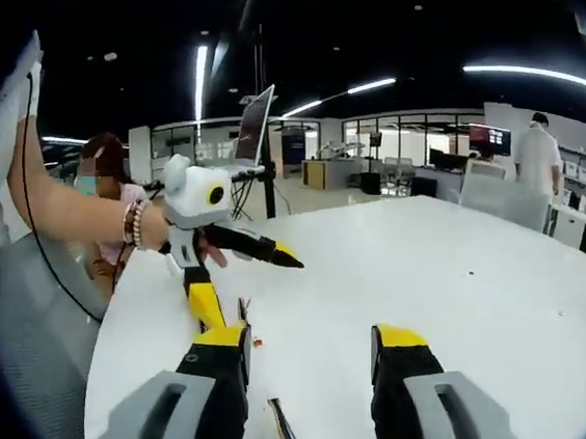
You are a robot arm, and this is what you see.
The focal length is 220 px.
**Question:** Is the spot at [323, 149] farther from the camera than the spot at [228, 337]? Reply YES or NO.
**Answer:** YES.

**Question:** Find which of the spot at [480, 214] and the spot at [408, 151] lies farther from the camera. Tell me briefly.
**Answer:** That's the spot at [408, 151].

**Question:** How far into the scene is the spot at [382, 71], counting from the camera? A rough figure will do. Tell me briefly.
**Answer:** 3.4 m, roughly.

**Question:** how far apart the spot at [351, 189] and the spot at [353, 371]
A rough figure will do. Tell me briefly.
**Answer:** approx 5.3 m

